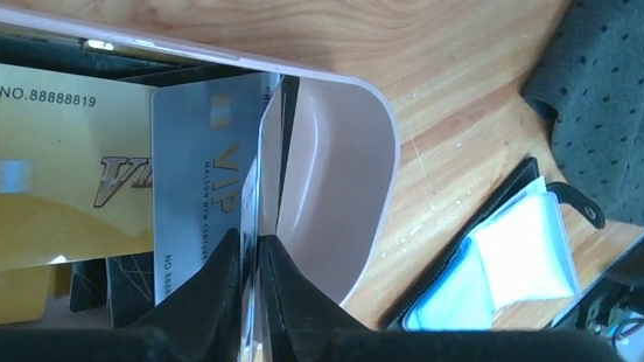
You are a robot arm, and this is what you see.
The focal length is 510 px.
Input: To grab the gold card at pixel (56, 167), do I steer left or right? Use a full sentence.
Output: Compared with the jaws, the gold card at pixel (56, 167) is off to the left.
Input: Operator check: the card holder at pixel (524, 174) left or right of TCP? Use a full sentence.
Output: Relative to my fingers, the card holder at pixel (524, 174) is on my right.
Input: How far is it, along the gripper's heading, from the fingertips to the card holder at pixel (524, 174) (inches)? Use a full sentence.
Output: Counting only the direction the gripper points, the card holder at pixel (524, 174) is ahead of the jaw tips by 5.3 inches.
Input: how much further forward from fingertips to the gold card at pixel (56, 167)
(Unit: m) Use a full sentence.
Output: The forward distance from the fingertips along the gripper's axis to the gold card at pixel (56, 167) is 0.005 metres.
